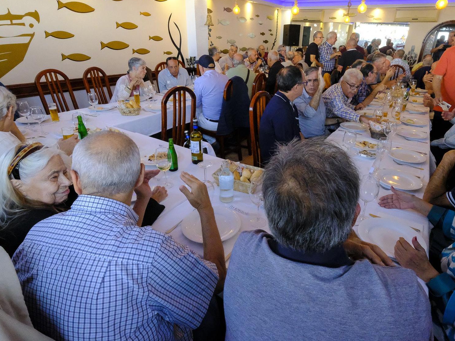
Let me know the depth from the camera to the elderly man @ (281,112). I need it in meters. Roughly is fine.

2.08 meters

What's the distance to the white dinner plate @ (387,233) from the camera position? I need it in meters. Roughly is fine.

1.26 meters

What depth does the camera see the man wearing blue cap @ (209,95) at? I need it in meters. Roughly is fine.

3.04 meters

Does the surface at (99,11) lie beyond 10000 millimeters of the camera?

no

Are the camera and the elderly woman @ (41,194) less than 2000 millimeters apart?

yes

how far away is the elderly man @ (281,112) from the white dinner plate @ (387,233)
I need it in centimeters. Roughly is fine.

106 centimeters

